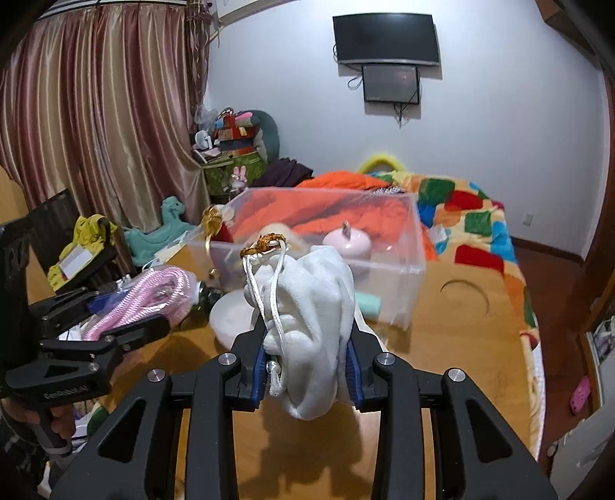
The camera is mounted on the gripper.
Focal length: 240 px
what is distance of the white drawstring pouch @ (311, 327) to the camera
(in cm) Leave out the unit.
8.1
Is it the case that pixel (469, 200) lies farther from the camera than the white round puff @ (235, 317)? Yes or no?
Yes.
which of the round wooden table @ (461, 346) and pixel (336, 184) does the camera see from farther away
pixel (336, 184)
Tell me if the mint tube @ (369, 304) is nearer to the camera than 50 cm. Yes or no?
Yes.
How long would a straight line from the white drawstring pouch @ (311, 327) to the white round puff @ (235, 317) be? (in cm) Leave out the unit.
14.0
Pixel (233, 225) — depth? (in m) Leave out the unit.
0.345
